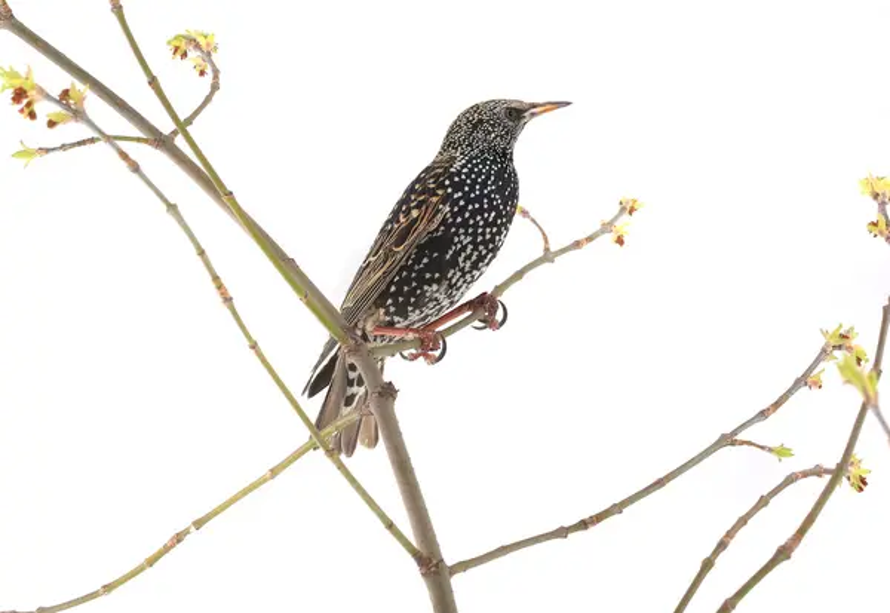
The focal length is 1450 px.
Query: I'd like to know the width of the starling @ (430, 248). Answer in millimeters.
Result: Looks like 61 mm.
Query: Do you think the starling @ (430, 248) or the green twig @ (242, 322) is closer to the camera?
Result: It looks like the green twig is nearer.
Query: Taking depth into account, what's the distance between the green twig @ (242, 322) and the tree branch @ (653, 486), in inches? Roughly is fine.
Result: Looks like 8 in.
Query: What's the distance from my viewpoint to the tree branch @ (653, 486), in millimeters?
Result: Somewhere near 639 mm.
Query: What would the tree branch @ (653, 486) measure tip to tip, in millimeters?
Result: Around 194 mm, longest side.
